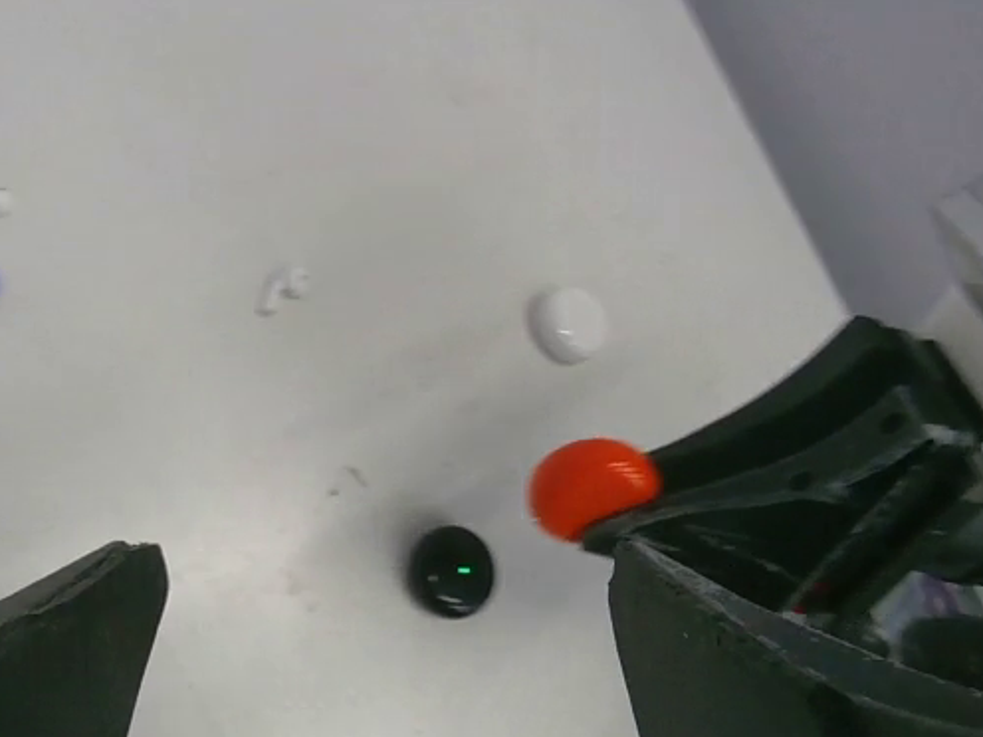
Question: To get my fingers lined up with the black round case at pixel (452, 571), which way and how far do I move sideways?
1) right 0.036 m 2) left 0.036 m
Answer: 1

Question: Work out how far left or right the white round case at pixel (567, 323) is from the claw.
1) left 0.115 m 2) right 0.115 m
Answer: 2

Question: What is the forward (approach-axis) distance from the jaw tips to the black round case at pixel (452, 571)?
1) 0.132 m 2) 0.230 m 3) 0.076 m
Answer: 1

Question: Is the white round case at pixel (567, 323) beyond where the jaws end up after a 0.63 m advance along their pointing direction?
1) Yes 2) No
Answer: 2

